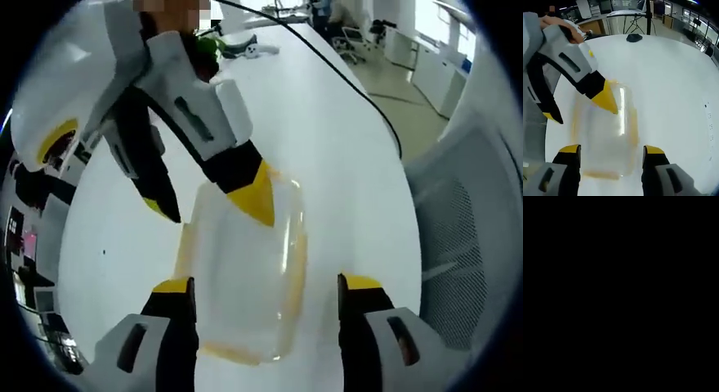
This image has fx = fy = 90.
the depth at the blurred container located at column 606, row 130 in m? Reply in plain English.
0.198 m or so.
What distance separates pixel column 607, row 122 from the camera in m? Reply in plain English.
Looks like 0.208 m.
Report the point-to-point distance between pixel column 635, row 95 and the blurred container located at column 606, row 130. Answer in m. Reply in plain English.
~0.123 m
